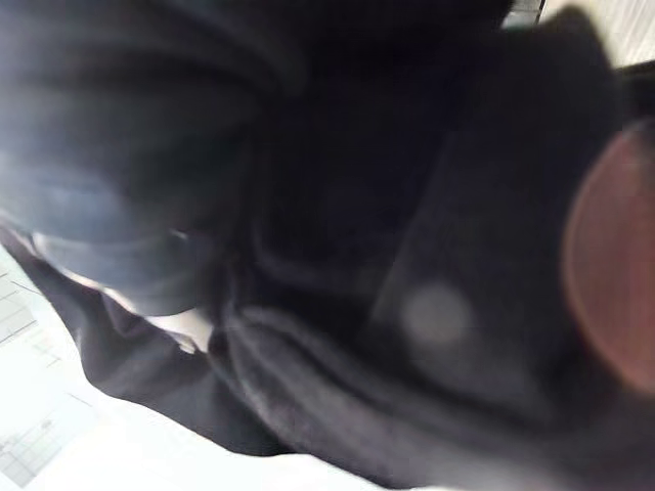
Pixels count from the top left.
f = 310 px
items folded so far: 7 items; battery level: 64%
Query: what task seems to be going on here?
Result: it's hard to say for sure, but it may involve handling the dark fabric-like material up close.
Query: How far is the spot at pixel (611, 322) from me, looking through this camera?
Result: 64 mm.
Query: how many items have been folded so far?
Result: 7 items have been folded so far.
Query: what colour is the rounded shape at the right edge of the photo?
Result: reddish pink
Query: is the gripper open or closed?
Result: you can't really tell from this photo, since the gripper's jaws aren't clearly in view.
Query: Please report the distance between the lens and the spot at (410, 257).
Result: 68 mm.
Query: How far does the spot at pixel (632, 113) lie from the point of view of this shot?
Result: 68 mm.
